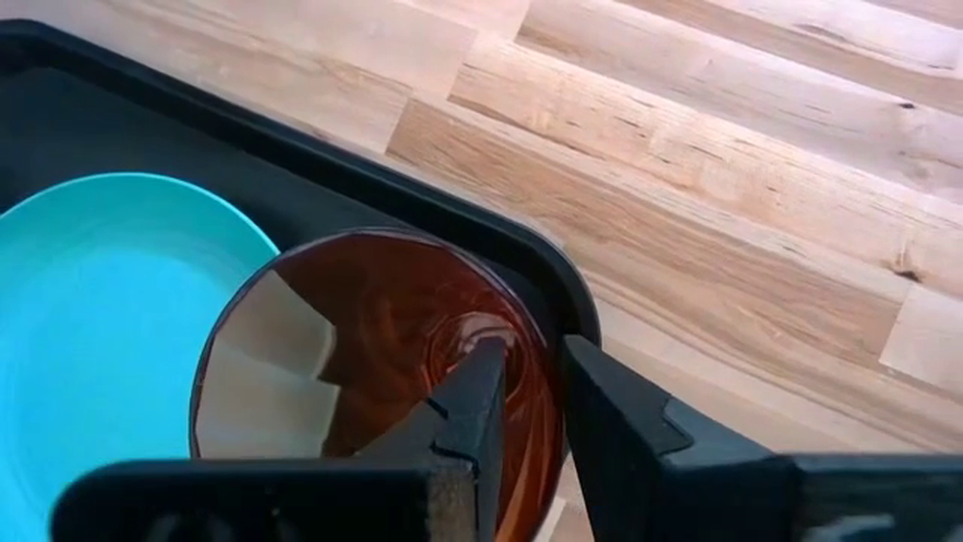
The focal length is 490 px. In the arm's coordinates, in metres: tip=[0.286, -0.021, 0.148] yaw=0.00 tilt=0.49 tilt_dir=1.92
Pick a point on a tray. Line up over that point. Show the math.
Tray: at (98, 115)
Spot straight below the gripper: (562, 334)
Offset right in the picture ≈ -0.296 m
Offset up in the picture ≈ 0.137 m
Picture right, in the arm's axes = (cos(yaw), sin(yaw)) = (cos(0.00), sin(0.00)) = (1.000, 0.000)
Picture up, in the arm's axes = (-sin(yaw), cos(yaw)) = (0.000, 1.000)
Move = offset right · picture right + offset up · picture up = -0.296 · (1.000, 0.000) + 0.137 · (0.000, 1.000) = (-0.296, 0.137) m
Target = tip + move = (0.286, -0.021) + (-0.296, 0.137) = (-0.010, 0.116) m
Length of the move = √((-0.296)² + 0.137²) = 0.326 m
Lined up already (within 0.02 m)? 0.326 ≥ 0.02, so no
